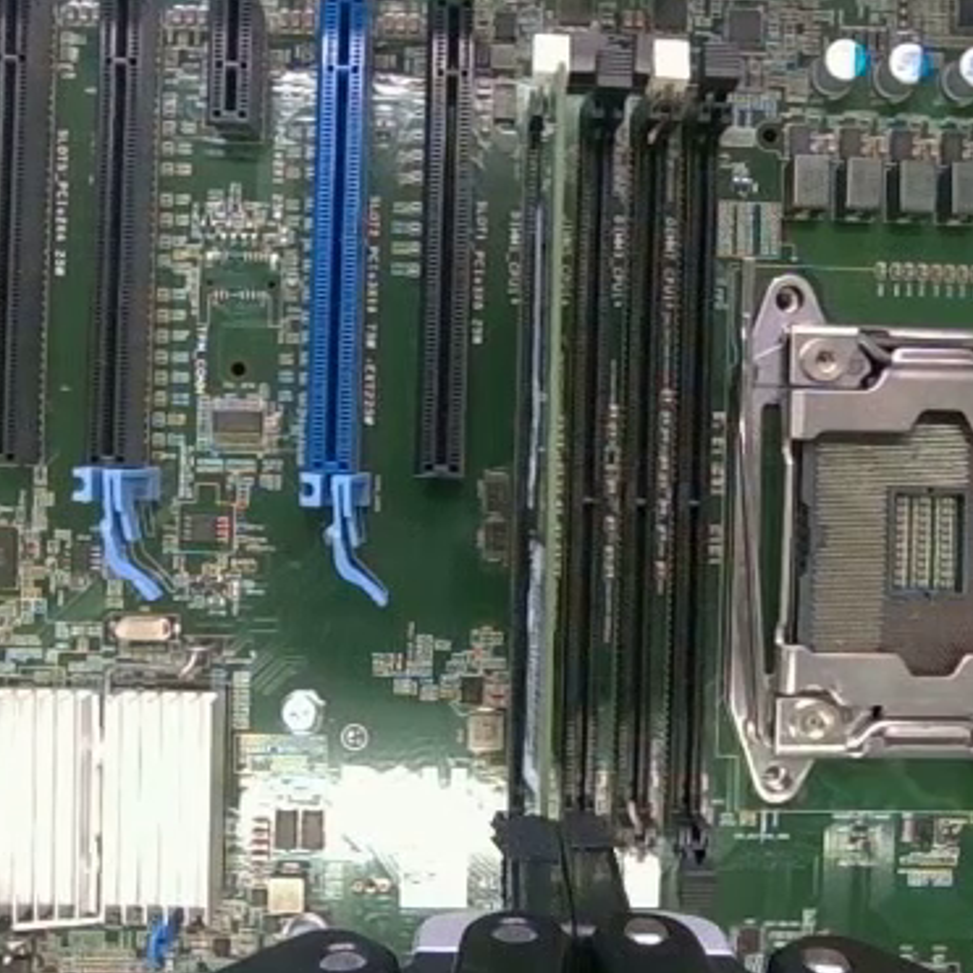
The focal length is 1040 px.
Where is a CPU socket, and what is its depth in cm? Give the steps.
Pixel: (932, 586)
Edges: (933, 755), (937, 330)
Apparent span = √((937 − 933)² + (755 − 330)²) = 425 px
Real span ≈ 8.4 cm
Depth = focal length × real span ÷ apparent span = 1040 × 8.4 ÷ 425 = 20.6 cm
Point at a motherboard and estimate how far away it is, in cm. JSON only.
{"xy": [662, 334], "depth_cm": 20.4}
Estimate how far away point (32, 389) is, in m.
0.199
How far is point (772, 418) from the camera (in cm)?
20.4
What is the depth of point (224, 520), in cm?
20.3
